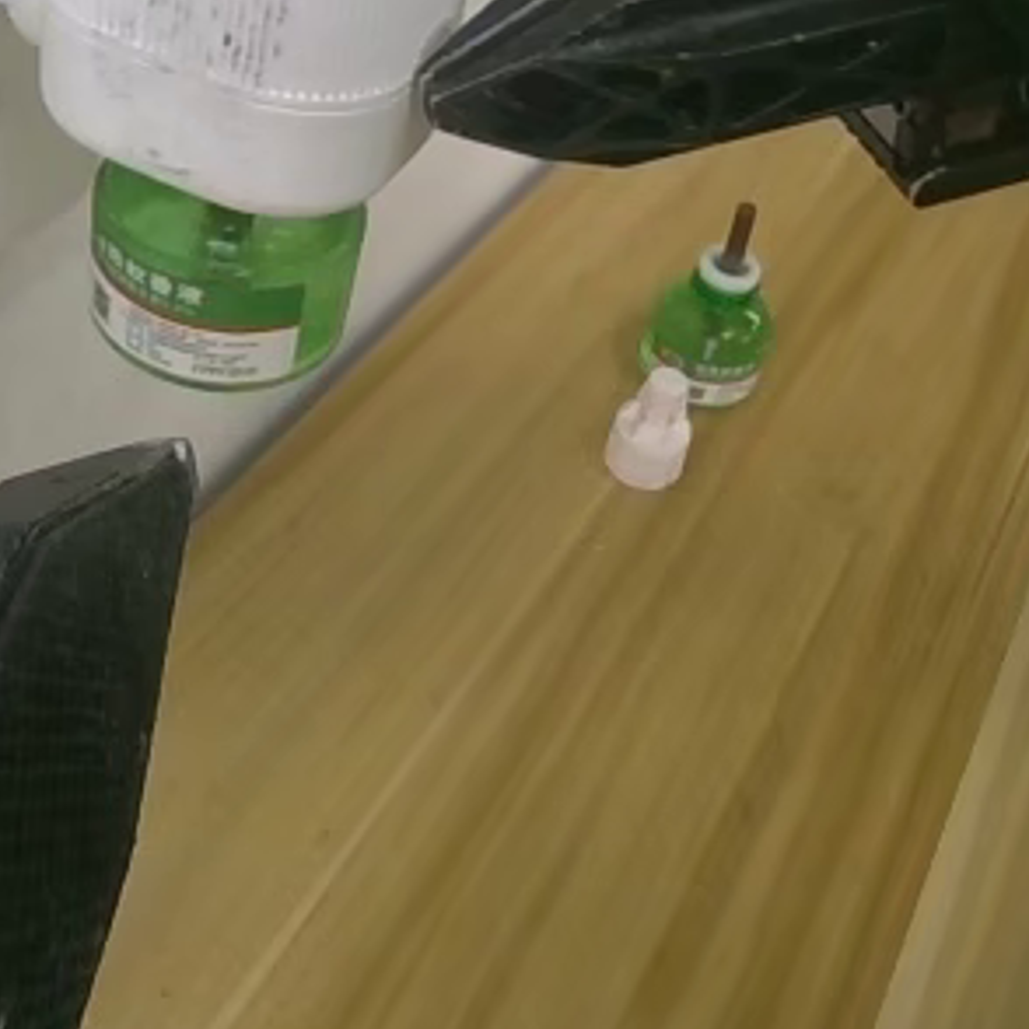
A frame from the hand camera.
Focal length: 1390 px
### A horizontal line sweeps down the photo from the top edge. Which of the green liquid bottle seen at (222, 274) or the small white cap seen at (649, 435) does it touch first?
The green liquid bottle.

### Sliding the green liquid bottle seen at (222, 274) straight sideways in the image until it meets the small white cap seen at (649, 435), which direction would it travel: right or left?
Right.

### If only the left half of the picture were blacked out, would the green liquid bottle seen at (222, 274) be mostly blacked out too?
Yes.

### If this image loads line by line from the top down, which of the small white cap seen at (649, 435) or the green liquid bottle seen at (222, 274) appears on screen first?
The green liquid bottle.

